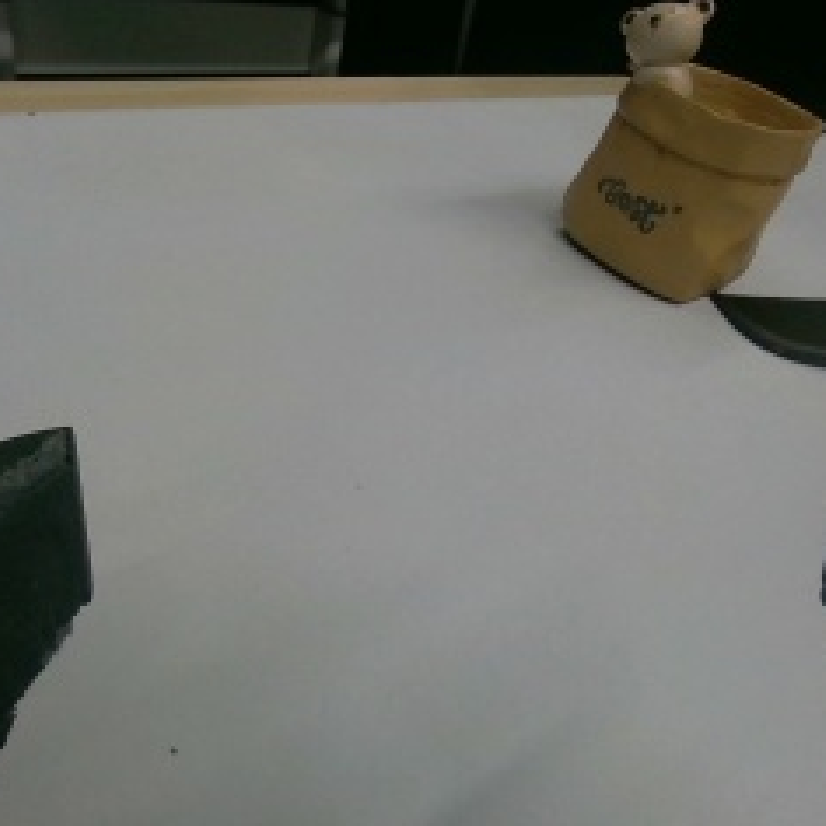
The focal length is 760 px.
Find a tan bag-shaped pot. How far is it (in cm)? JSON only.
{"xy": [701, 155], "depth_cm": 28.6}
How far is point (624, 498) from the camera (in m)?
0.222
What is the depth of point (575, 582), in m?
0.193
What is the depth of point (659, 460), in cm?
23.9
